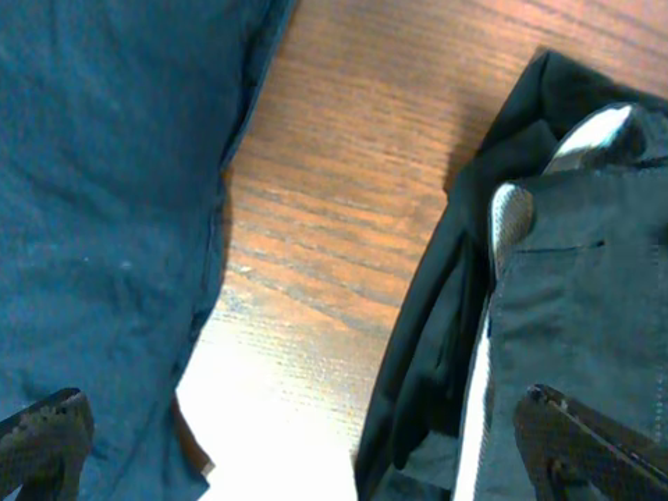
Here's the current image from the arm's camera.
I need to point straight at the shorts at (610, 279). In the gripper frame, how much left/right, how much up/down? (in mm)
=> right 172 mm / down 53 mm
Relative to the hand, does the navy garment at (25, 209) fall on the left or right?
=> left
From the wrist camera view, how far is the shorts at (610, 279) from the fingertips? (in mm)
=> roughly 233 mm
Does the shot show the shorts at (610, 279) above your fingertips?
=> yes
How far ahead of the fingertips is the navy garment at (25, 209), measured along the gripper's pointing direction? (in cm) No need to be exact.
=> roughly 9 cm
